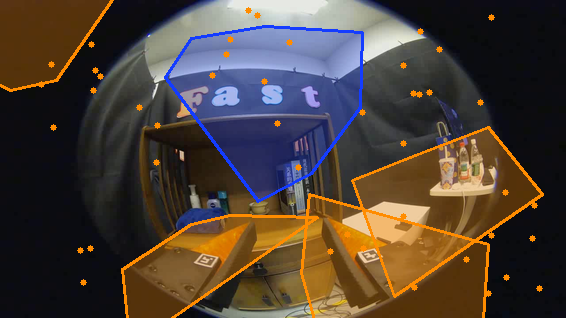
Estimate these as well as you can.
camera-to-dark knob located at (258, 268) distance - 30.9 cm
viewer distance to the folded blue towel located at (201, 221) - 41.1 cm
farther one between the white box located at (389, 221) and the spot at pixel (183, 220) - The white box located at (389, 221)
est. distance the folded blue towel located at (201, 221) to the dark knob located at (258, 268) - 27.0 cm
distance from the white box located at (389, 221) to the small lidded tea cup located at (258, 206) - 68.1 cm
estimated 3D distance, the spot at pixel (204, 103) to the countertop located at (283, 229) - 125.6 cm
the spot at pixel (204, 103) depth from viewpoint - 100.6 cm
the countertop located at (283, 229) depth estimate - 44.9 cm
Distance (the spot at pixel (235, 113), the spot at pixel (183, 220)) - 104.9 cm
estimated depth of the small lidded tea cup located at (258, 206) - 59.5 cm
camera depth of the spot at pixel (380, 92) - 99.8 cm
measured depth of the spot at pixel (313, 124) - 48.5 cm
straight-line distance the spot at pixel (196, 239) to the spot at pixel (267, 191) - 43.8 cm
